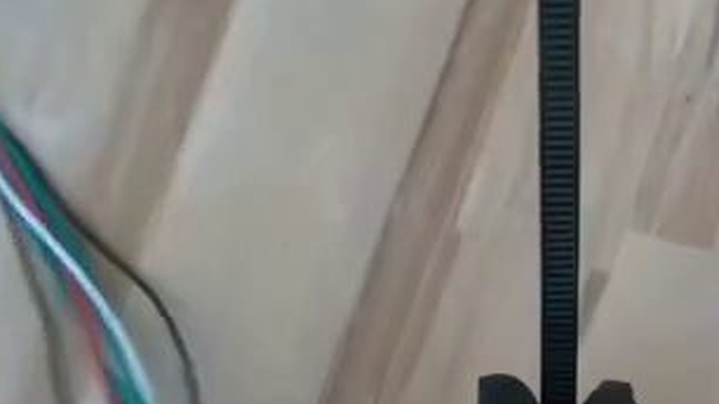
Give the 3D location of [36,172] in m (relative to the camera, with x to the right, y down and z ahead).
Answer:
(-0.097, -0.008, 0.254)

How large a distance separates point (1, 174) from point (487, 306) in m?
0.159

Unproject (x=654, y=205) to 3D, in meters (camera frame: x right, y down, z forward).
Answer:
(0.076, 0.000, 0.188)

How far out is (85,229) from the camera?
0.797ft

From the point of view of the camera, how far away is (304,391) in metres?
0.206

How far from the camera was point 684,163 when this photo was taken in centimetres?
18.8

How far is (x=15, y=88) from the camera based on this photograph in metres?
0.266

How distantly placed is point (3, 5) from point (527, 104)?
0.177m

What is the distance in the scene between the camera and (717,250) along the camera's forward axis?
0.179 metres

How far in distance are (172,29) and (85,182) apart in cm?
5.3

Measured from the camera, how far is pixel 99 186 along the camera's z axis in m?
0.245

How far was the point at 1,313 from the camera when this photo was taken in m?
0.245

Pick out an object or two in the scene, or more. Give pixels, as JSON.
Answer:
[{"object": "thin black ziptie", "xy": [558, 149]}]

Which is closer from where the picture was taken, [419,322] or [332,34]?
[419,322]

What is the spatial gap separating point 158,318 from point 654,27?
0.160m

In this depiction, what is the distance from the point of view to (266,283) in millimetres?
219
